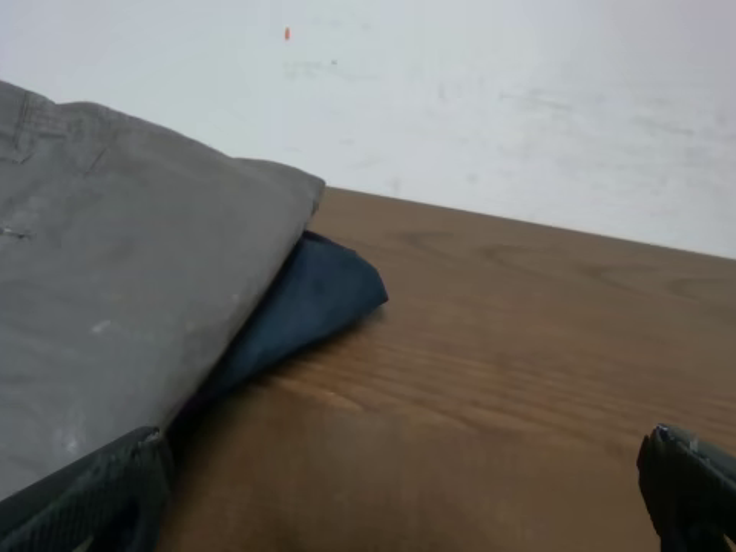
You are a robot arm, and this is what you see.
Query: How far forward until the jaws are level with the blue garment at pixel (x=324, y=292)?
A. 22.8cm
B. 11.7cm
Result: A. 22.8cm
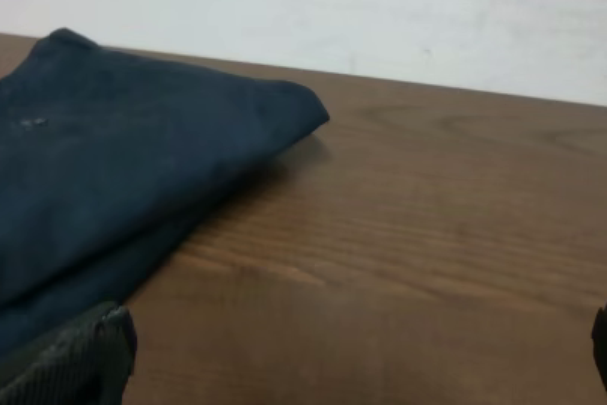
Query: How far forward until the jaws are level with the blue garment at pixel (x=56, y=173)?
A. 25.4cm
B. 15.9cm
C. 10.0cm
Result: B. 15.9cm
